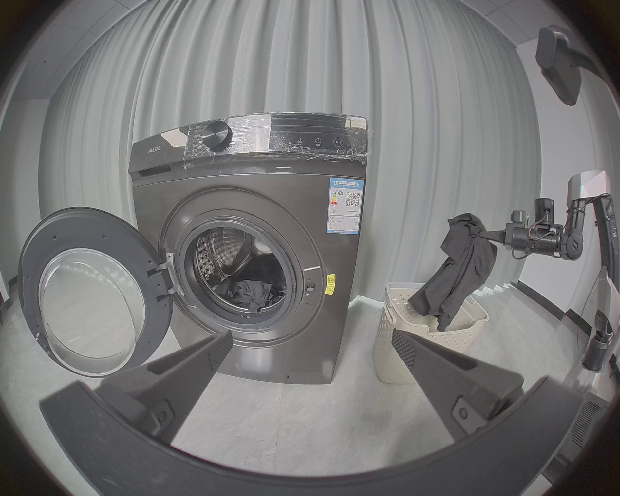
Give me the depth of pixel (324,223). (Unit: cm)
Estimated at 35 cm.
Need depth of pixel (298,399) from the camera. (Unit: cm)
It's 50 cm away.
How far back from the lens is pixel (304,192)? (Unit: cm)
It's 32 cm away.
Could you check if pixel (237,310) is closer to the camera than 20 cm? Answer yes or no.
No.
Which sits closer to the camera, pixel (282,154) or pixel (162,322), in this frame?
Pixel (282,154) is closest.
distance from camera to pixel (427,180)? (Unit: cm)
Roughly 81 cm.
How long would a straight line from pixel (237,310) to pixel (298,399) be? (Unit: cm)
41 cm
